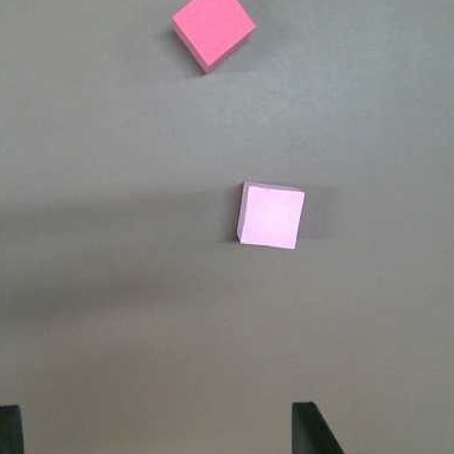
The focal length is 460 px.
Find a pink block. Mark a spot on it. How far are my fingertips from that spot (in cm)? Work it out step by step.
Where the fingertips would meet: at (158, 409), depth ≈ 16.4 cm
Pink block: at (213, 26), depth ≈ 44.9 cm
Ahead = object depth - fingertip depth = 44.9 - 16.4 = 28.5 cm
Right of the fingertips ≈ 3.5 cm
Down from the fingertips ≈ -27.2 cm
Total distance = √(ahead² + right² + down²) = √(28.5² + 3.5² + (-27.2)²) = 39.6 cm
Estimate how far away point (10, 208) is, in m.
0.555
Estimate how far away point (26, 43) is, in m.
0.511
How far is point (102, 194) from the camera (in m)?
0.548
